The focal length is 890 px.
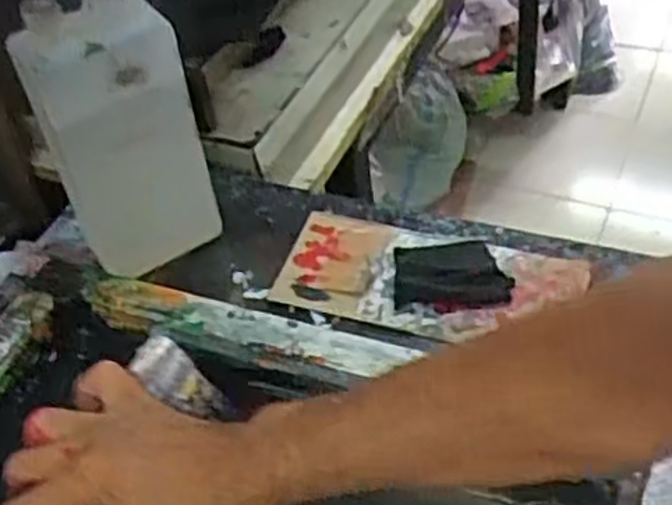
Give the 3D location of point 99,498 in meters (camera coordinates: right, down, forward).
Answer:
(-0.112, 0.117, 0.428)

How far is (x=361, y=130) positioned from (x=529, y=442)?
507 mm

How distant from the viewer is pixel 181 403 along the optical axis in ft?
1.739

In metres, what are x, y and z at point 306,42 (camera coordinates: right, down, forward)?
(-0.029, -0.206, 0.873)

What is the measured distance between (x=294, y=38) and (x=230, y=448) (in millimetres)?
534

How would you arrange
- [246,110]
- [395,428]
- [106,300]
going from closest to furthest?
1. [395,428]
2. [106,300]
3. [246,110]

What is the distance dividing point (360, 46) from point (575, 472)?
1.909 ft

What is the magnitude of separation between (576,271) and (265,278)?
22.9 centimetres

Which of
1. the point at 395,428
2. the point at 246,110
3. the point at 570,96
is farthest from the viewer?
the point at 570,96

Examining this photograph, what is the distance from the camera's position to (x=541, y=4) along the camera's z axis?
5.285 feet

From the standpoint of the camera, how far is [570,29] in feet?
5.750

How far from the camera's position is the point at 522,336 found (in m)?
0.404

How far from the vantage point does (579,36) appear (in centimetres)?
179.6

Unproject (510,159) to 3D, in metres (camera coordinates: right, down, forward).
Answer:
(0.388, -0.206, 1.965)

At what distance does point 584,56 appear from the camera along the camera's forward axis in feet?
6.076

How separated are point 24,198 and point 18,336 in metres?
0.319

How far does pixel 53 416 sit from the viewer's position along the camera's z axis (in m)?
0.468

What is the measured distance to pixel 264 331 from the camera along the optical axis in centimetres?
57.1

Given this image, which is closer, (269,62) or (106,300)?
(106,300)

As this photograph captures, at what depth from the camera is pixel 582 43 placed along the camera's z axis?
1.825 meters

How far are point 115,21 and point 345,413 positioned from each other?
0.953 feet

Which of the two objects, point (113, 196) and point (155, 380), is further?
point (113, 196)

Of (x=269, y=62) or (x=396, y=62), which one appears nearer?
(x=269, y=62)
